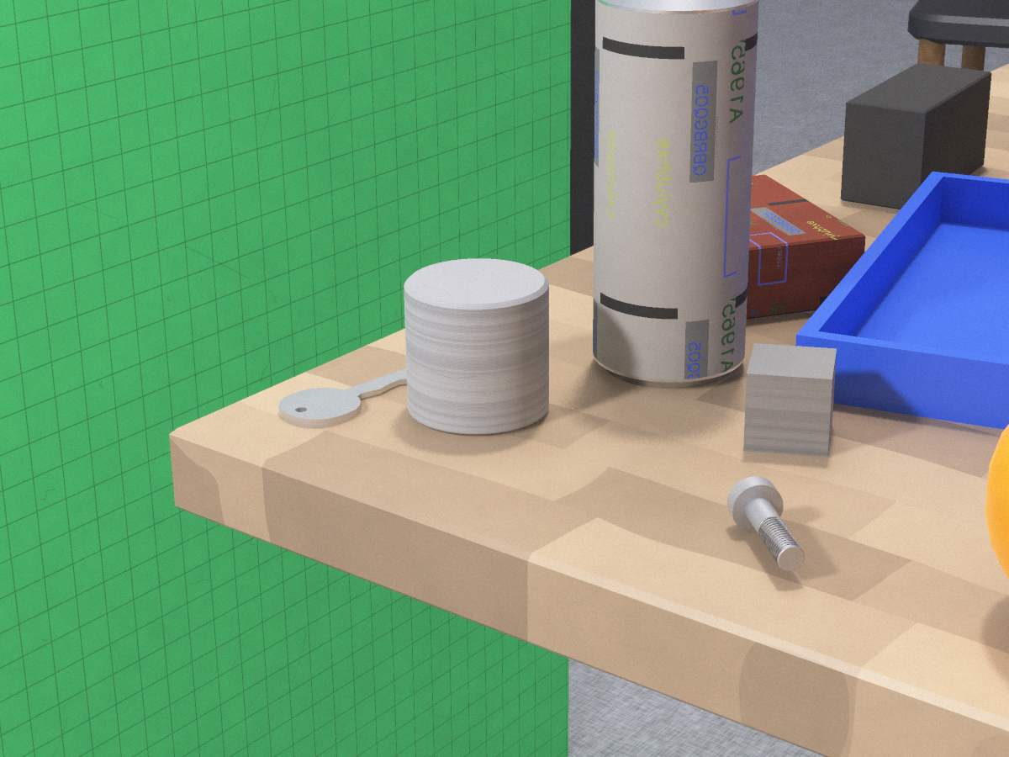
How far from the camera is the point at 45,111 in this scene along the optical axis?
1.007m

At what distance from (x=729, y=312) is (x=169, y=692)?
0.635 m

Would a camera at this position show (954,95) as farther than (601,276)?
Yes

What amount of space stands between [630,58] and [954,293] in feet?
0.621

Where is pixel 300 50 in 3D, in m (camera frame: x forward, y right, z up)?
(1.147, -0.120, 0.194)

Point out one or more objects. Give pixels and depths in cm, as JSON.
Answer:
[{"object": "cylinder", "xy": [477, 346], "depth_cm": 61.4}, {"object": "box", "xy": [913, 132], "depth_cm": 83.1}]

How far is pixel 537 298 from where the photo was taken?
61.9 centimetres

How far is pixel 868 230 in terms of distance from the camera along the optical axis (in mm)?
821

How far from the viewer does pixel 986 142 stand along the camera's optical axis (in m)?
0.946

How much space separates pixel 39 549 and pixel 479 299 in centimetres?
53.6

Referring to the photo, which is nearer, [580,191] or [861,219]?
[861,219]

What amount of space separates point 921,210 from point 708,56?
198mm

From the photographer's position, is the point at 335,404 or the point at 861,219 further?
the point at 861,219

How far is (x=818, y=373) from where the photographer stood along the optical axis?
1.985 ft

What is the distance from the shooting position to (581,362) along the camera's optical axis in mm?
686

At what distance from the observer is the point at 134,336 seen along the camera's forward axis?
109.4 cm

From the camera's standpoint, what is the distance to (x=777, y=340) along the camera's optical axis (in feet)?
2.310

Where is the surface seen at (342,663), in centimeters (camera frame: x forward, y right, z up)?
(131.5, -10.9, -19.2)
